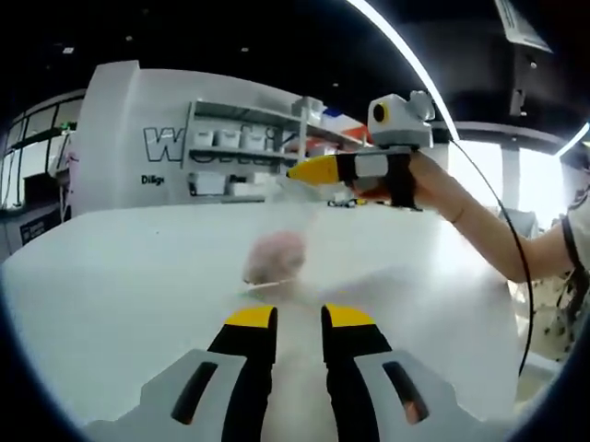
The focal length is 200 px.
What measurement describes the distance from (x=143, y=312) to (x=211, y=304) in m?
0.077

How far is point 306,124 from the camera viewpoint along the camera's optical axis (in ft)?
8.760

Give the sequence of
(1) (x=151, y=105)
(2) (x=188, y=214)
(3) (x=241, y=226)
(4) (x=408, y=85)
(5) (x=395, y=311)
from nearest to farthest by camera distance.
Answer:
(5) (x=395, y=311) → (3) (x=241, y=226) → (2) (x=188, y=214) → (1) (x=151, y=105) → (4) (x=408, y=85)

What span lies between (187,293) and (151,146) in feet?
9.401

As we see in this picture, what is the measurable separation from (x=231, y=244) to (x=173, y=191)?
1.286 m

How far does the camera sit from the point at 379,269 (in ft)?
0.959

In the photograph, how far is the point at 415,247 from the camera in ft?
1.371

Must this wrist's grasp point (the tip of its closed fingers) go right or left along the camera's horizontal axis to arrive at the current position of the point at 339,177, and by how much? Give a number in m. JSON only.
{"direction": "right", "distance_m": 0.044}

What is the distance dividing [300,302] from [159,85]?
3.342m

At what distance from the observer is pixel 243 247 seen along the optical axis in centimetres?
36.9

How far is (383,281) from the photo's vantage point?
25.1 cm

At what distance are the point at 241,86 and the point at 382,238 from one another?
10.828 ft

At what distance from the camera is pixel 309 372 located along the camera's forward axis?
107 millimetres

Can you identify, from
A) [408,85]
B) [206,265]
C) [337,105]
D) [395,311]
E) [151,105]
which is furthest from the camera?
[337,105]

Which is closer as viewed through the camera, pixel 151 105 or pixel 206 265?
pixel 206 265

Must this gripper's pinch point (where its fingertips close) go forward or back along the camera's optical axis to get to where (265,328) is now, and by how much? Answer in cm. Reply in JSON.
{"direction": "back", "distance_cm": 4.0}

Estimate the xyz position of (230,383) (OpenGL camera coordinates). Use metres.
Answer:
(-0.022, -0.052, -0.044)

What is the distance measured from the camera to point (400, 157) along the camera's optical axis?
18.2cm

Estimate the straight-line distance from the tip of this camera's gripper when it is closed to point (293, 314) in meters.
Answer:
0.067

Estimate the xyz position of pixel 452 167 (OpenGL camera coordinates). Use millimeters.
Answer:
(3879, 1370, -3685)

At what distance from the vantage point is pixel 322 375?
0.340ft

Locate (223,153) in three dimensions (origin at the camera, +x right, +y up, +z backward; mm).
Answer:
(-1049, 953, -2493)

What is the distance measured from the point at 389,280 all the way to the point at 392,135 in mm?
195

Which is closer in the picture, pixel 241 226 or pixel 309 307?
pixel 309 307

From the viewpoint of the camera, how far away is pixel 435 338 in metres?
0.124

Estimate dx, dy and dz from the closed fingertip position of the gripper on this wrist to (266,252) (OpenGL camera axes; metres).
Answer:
(-0.032, 0.016, -0.088)

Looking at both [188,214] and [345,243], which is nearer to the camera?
[345,243]
